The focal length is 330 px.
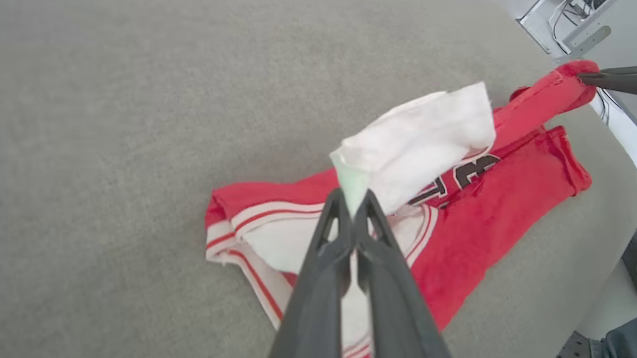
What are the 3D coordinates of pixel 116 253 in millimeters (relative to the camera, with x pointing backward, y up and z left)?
(-213, -44, 120)

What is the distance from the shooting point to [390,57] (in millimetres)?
354

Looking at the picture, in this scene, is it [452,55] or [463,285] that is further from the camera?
[452,55]

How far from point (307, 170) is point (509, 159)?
0.223 m

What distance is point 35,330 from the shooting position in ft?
0.623

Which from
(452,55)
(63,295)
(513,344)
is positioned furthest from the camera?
(452,55)

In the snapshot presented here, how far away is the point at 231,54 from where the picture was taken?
11.97 inches

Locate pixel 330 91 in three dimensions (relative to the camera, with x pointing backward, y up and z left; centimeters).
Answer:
(-30.8, 8.3, -1.1)

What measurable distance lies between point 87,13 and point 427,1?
40.7 cm

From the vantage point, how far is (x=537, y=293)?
0.929 ft

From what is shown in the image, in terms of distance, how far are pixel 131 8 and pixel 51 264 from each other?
231 millimetres

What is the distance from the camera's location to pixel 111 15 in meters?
0.297

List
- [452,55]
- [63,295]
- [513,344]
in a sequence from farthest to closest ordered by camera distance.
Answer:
[452,55], [513,344], [63,295]

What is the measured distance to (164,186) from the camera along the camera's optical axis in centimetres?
23.5

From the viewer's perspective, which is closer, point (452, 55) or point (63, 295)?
point (63, 295)

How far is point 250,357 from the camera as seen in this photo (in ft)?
0.675

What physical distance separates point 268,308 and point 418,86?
25.9cm

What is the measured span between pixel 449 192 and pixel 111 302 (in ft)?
0.838

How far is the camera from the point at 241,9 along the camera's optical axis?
338 mm

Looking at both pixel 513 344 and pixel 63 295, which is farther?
pixel 513 344

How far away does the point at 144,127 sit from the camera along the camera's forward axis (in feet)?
0.825

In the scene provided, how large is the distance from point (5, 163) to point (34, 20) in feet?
0.457

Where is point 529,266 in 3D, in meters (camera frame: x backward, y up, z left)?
(-0.289, -0.080, -0.191)
